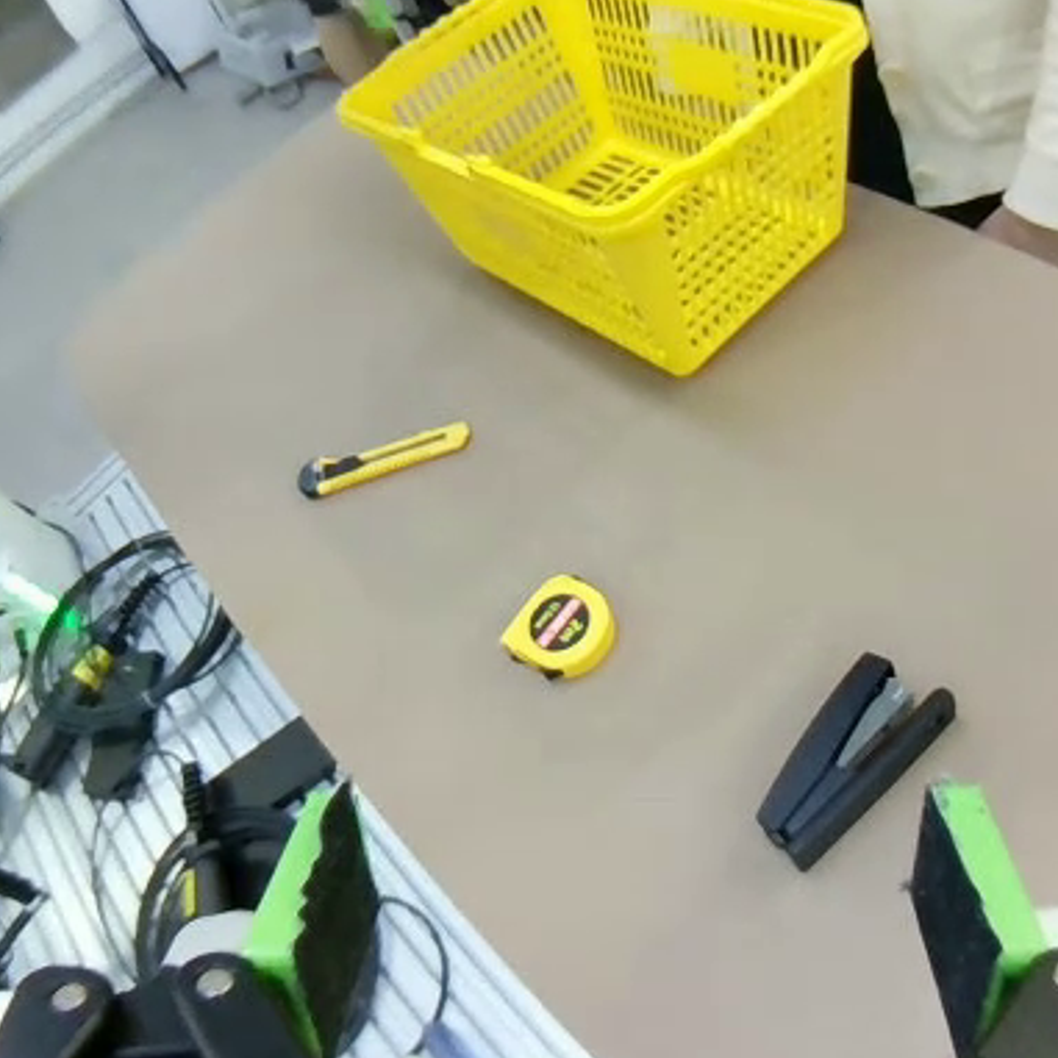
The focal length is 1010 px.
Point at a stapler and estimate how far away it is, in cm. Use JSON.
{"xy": [873, 728], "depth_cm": 51.3}
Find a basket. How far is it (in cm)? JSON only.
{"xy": [620, 131], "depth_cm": 89.2}
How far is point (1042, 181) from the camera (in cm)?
72.7
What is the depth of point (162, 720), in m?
0.87
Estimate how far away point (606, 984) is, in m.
0.49
